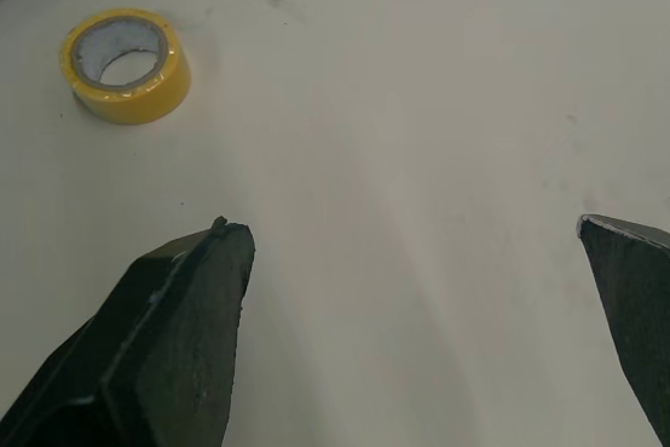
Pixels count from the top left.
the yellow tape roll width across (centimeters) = 4.3
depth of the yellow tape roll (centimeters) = 20.4
